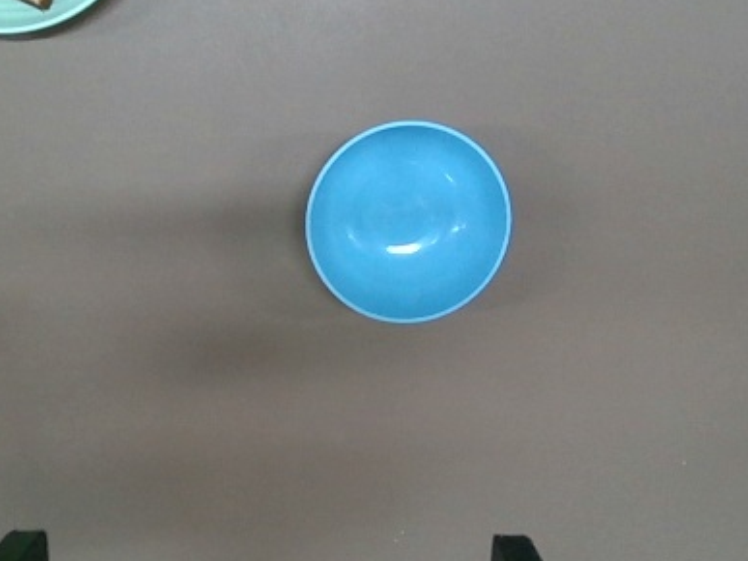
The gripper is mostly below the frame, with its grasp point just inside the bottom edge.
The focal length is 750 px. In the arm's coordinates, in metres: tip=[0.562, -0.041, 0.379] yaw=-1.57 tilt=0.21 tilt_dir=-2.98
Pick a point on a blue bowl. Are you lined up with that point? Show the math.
Blue bowl: at (406, 209)
Going straight down, the gripper lands at: (286, 199)
Gap right in the picture: about 0.084 m
Gap up in the picture: about -0.008 m
Picture right, in the arm's axes = (cos(yaw), sin(yaw)) = (cos(-1.57), sin(-1.57)) = (0.001, -1.000)
Picture up, in the arm's axes = (-sin(yaw), cos(yaw)) = (1.000, 0.001)
Move = gap right * picture right + gap up * picture up = 0.084 * (0.001, -1.000) + (-0.008) * (1.000, 0.001) = (-0.008, -0.084) m
New position = tip + move = (0.562, -0.041) + (-0.008, -0.084) = (0.554, -0.125) m
Length of the move = sqrt((-0.008)^2 + (-0.084)^2) = 0.084 m
Lined up (within 0.02 m)? 0.084 >= 0.02, so no
